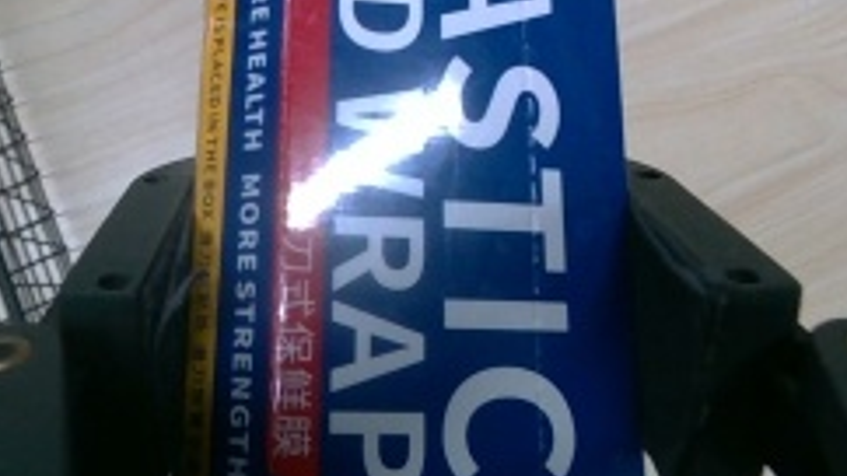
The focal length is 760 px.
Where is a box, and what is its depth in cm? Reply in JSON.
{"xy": [411, 453], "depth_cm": 7.8}
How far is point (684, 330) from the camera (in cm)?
7.5
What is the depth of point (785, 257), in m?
0.258
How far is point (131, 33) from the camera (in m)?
0.252
